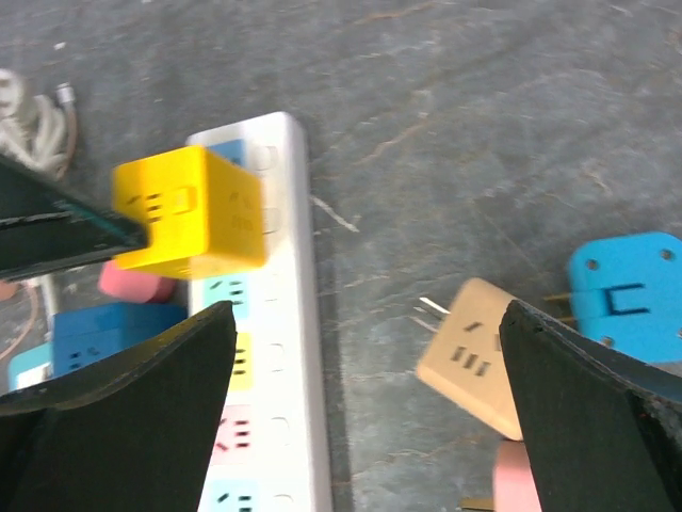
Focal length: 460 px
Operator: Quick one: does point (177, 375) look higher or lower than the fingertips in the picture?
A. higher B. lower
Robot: B.
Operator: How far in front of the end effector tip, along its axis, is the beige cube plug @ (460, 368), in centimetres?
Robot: 1.2 centimetres
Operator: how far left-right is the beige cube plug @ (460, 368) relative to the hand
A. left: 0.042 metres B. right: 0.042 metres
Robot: B.
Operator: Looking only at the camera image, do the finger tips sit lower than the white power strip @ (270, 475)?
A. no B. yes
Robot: A.
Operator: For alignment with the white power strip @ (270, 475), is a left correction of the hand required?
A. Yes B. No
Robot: A.
